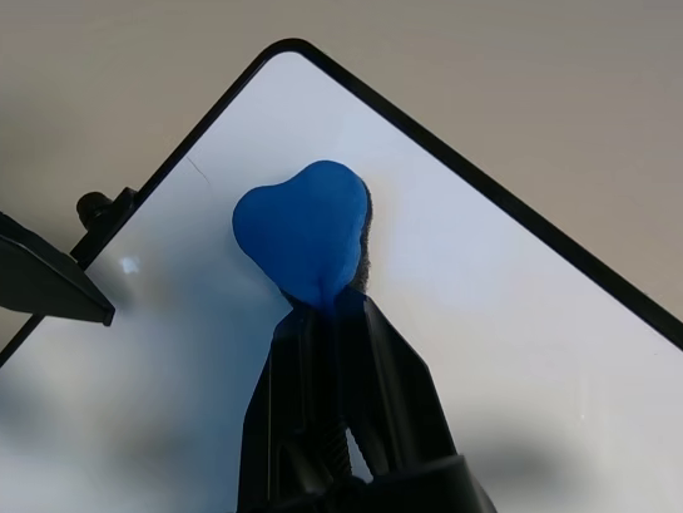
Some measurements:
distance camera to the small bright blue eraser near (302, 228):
14.0 cm.
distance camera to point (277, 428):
8.8 cm.
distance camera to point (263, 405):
9.4 cm.
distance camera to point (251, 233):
14.4 cm.
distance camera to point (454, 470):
6.4 cm.
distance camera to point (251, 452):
8.7 cm.
